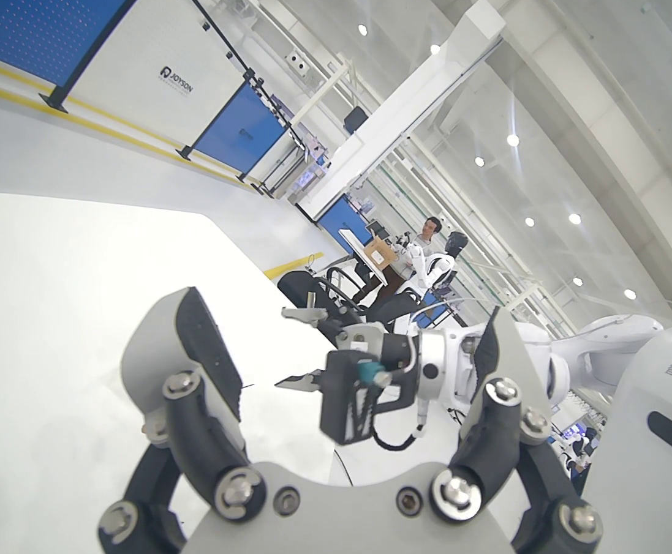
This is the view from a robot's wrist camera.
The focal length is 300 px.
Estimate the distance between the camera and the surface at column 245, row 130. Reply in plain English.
Roughly 3.82 meters.

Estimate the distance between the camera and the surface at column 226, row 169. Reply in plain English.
Roughly 4.20 meters.

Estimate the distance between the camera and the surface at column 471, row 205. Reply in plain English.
Roughly 5.46 meters.

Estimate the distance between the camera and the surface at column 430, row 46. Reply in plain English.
Roughly 3.94 meters.

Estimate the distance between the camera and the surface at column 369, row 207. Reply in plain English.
Roughly 6.06 meters.

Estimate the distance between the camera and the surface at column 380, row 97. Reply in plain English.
Roughly 5.09 meters.

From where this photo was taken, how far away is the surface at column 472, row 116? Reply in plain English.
The camera is 4.51 meters from the surface at column 472, row 116.

